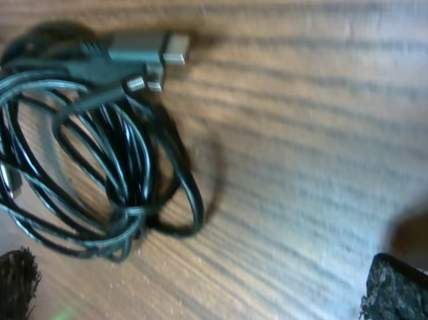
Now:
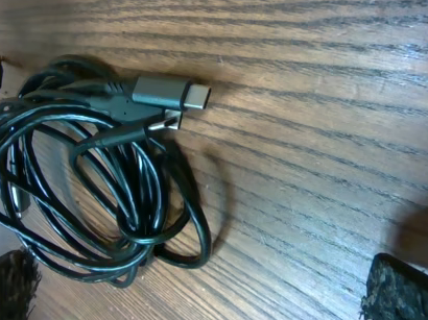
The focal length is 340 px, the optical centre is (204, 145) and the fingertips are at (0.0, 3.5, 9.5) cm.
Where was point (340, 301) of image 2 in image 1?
[339, 262]
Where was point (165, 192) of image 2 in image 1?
[154, 159]
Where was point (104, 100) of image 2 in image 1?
[83, 63]
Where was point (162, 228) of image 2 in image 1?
[152, 197]
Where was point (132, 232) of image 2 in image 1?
[122, 204]
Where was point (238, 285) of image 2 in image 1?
[234, 252]
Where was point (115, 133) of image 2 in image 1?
[93, 94]
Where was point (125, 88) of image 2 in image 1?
[103, 47]
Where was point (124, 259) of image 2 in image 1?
[117, 231]
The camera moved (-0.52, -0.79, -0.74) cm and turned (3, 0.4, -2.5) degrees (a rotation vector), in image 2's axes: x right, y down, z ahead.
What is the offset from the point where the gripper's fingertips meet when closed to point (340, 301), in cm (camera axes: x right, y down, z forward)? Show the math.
Match in image 1: (339, 262)
Lens distortion: small
Without the rotation = (339, 262) rotated by (-3, -0.4, 2.5) degrees = (333, 288)
Disparity in y = 288 - 301 = -13 px
Pixels from centre = 288 - 145 = 143 px
Depth = (focal length × move down - pixels from centre × move ahead) / disparity = (340 × (-0.79) - 143 × (-0.74)) / (-13) = (-268.6 - (-105.82)) / (-13) = -162.78 / (-13) = 12.5 cm
Right of the camera = (x - centre x) × depth / focal length = (340 - 204) × 12.5 / 340 = 5.0 cm
Down from the camera = (y - centre y) × depth / focal length = (301 - 145) × 12.5 / 340 = 5.7 cm
From the fingertips = (right, down, depth) - fingertips = (5.0, 5.7, 12.5) - (0.0, 3.5, 9.5) = (5.0, 2.2, 3.0) cm
If I closed now, would that point be between the fingertips? no
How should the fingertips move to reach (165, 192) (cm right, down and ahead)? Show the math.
Match in image 1: (154, 159)
Lens distortion: small
Without the rotation = (154, 159) rotated by (-3, -0.4, 2.5) degrees = (150, 175)
Disparity in y = 175 - 192 = -17 px
Pixels from centre = 175 - 145 = 30 px
Depth = (focal length × move down - pixels from centre × move ahead) / disparity = (340 × (-0.79) - 30 × (-0.74)) / (-17) = (-268.6 - (-22.2)) / (-17) = -246.4 / (-17) = 14.5 cm
Right of the camera = (x - centre x) × depth / focal length = (165 - 204) × 14.5 / 340 = -1.7 cm
Down from the camera = (y - centre y) × depth / focal length = (192 - 145) × 14.5 / 340 = 2.0 cm
From the fingertips = (right, down, depth) - fingertips = (-1.7, 2.0, 14.5) - (0.0, 3.5, 9.5) = (-1.7, -1.5, 5.0) cm
If I closed now, would that point be between the fingertips? no
